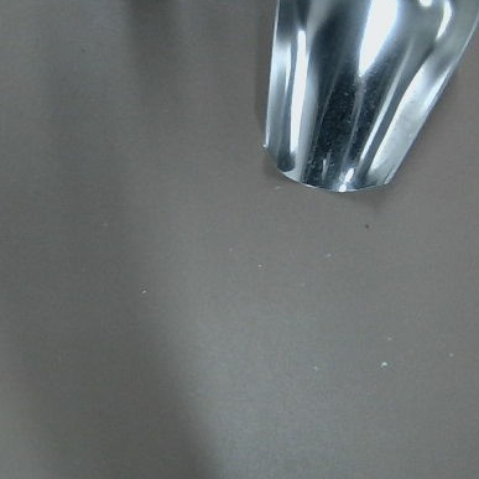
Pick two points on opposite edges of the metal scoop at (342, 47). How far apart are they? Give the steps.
Real size ≈ 9.2 cm
Opposite edges: (275, 40), (460, 60)
Apparent size = √((460 − 275)² + (60 − 40)²) = 186 px
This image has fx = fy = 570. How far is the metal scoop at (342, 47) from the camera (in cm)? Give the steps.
Distance from the camera = focal length × real size ÷ apparent size = 570 × 9.2 ÷ 186 = 28.2 cm
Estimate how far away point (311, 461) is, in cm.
33.1
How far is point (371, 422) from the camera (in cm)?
32.9
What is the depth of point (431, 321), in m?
0.325
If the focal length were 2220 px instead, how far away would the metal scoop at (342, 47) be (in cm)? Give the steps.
Distance from the camera = focal length × real size ÷ apparent size = 2220 × 9.2 ÷ 186 = 109.8 cm
